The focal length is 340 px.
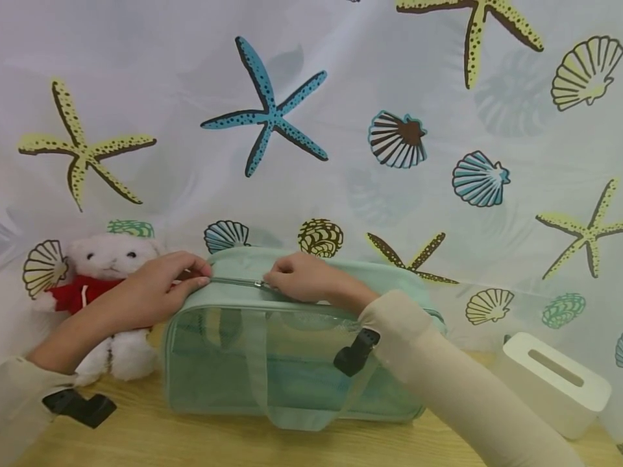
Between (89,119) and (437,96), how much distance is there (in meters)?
0.498

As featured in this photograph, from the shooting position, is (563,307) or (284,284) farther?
(563,307)

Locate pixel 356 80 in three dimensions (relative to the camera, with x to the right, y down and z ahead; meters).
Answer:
(0.064, -0.240, 0.483)

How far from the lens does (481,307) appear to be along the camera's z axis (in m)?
0.659

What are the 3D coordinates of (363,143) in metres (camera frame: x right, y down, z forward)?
(0.082, -0.155, 0.530)

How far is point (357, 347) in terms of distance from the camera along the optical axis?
0.355 metres

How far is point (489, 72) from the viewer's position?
0.448 metres

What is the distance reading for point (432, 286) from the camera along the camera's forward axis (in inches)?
25.73

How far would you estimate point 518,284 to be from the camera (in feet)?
2.017

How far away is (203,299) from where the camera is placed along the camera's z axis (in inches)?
17.58

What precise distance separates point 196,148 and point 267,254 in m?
0.233

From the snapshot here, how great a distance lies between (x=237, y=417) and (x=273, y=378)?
0.081 m

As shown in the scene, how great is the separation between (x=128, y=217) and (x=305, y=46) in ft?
1.498

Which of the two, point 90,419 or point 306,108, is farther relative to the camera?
point 306,108

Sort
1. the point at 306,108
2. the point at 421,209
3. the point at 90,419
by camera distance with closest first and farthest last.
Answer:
the point at 90,419
the point at 306,108
the point at 421,209

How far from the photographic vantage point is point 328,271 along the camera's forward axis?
0.400 m

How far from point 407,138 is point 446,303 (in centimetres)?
37.8

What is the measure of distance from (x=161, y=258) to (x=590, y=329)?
788mm

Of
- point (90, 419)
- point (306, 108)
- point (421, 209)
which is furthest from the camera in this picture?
point (421, 209)

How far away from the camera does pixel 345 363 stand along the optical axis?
0.362 meters

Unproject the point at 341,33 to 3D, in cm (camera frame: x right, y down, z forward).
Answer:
(4.1, -29.6, 45.7)

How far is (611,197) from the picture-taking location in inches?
19.83
